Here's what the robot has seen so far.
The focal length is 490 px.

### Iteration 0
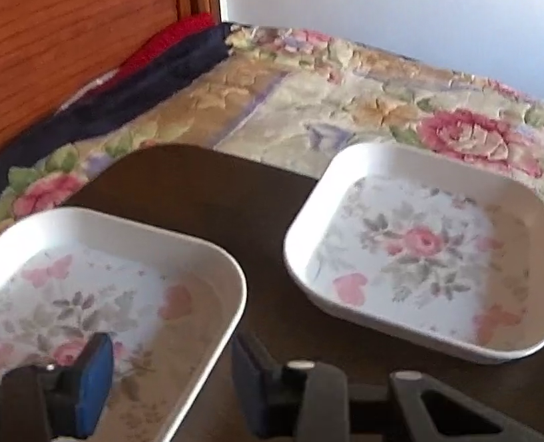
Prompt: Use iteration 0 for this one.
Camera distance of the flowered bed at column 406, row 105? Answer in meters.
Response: 1.024m

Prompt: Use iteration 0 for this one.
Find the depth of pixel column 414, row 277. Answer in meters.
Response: 0.259m


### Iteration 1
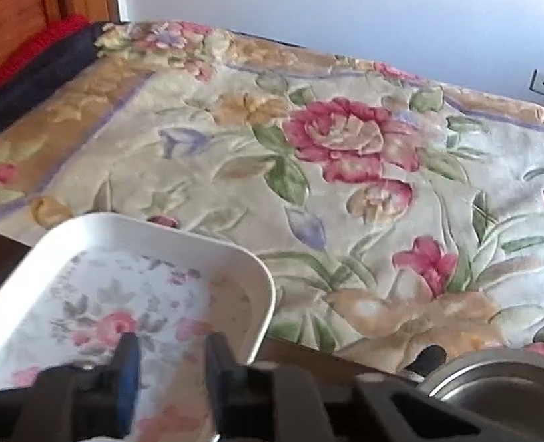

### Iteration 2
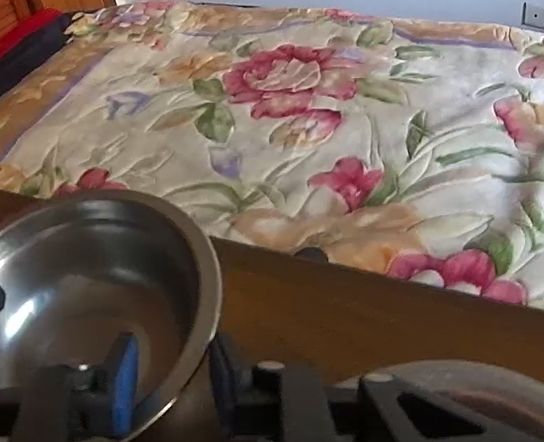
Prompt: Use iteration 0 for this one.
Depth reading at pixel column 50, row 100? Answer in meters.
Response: 0.837m

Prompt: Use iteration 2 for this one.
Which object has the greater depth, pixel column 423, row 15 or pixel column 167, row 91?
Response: pixel column 423, row 15


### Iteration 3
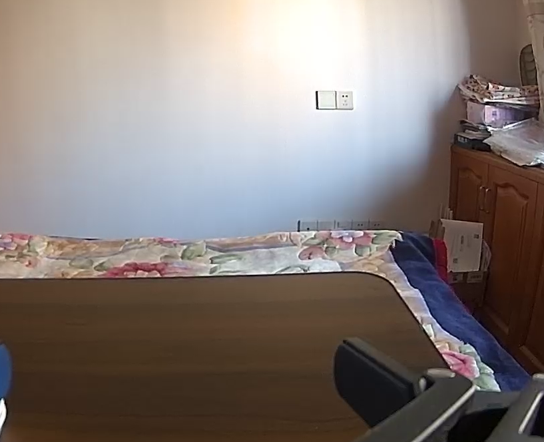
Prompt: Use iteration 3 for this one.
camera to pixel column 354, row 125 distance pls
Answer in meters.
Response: 2.254m

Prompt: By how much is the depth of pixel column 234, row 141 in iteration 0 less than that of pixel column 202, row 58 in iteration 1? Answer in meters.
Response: 0.256m

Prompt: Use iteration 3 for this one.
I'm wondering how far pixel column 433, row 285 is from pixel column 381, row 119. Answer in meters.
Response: 1.161m

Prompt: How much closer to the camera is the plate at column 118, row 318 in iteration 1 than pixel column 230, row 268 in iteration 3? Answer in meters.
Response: 1.117m

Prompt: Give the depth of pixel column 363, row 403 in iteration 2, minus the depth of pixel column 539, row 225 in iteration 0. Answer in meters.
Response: -0.186m

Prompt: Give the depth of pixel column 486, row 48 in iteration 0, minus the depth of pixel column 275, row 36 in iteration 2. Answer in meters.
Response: 0.667m

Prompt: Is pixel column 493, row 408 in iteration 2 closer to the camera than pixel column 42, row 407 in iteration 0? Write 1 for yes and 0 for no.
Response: 0

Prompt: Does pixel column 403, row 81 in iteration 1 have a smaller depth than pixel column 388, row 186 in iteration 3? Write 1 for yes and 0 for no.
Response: 1

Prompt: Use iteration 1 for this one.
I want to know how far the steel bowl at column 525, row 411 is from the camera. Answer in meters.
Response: 0.208m

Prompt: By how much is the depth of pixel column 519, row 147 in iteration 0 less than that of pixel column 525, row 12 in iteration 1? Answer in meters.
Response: 0.603m

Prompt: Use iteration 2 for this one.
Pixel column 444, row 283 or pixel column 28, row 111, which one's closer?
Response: pixel column 444, row 283

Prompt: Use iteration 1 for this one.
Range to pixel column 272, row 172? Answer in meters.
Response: 0.818m

